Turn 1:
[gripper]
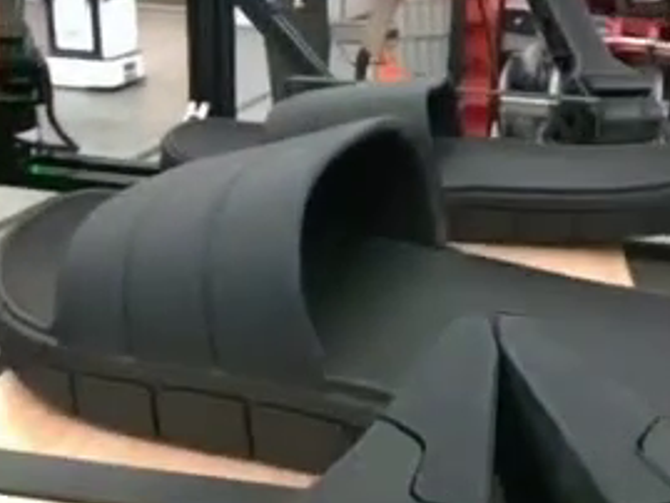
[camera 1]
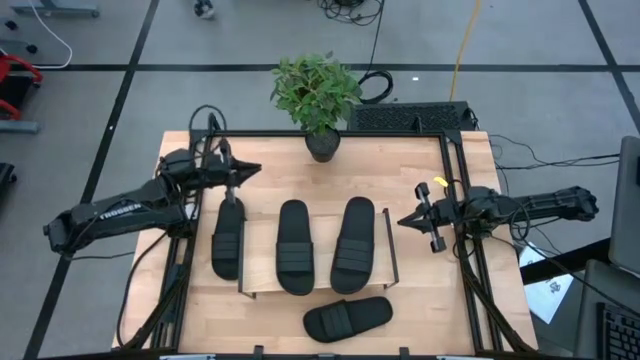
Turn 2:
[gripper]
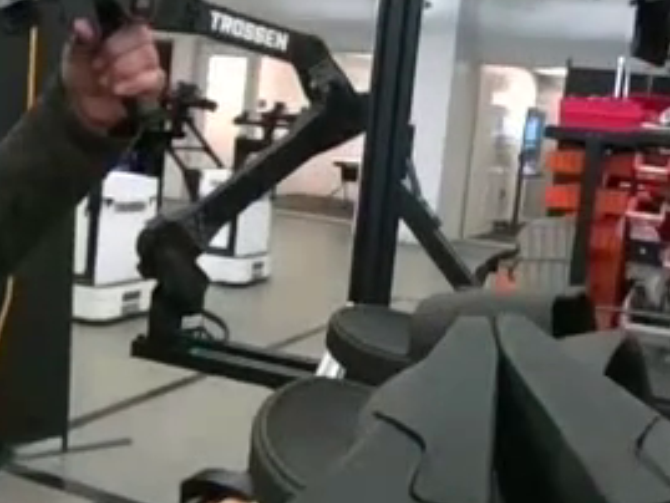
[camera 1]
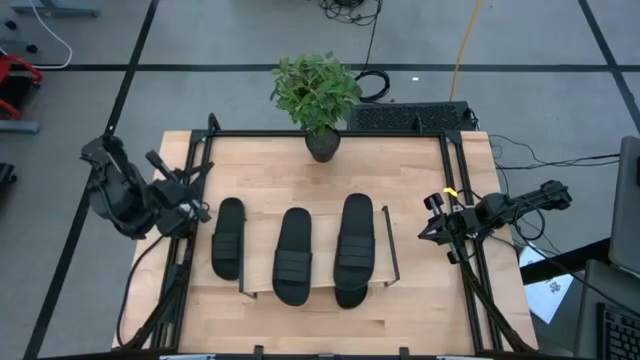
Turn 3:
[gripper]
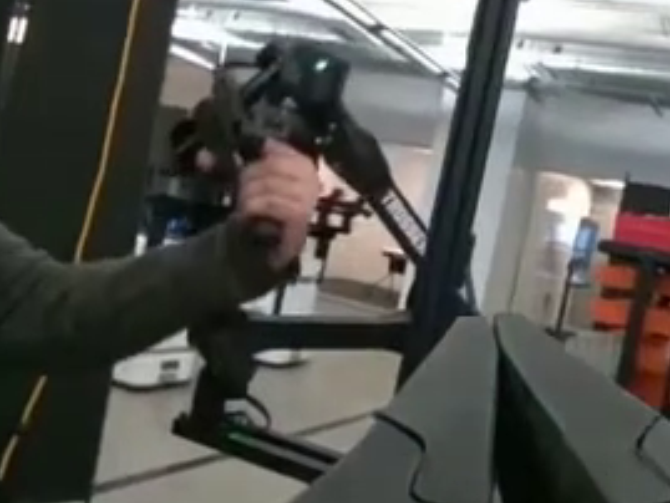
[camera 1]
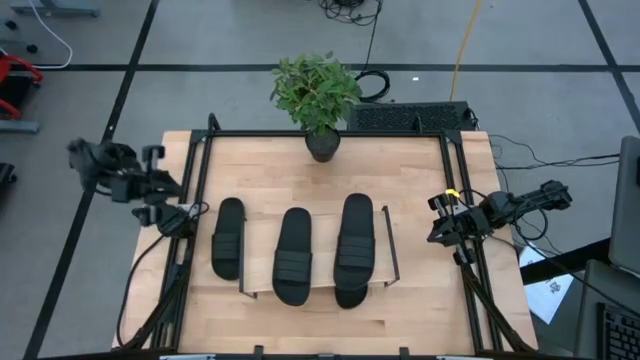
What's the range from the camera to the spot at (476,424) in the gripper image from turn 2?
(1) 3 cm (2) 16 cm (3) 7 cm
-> 3
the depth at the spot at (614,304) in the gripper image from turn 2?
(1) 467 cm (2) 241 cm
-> 2
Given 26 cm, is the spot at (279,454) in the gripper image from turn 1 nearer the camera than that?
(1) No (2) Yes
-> 2
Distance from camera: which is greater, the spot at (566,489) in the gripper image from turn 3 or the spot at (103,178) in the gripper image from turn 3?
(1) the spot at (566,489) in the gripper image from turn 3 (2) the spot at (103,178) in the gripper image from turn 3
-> 2
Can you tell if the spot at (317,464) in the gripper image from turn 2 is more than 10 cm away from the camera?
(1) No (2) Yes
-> 2
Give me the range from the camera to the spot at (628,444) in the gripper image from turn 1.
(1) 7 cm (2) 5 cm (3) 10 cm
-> 1
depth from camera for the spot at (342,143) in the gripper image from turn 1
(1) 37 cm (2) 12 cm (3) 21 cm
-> 3
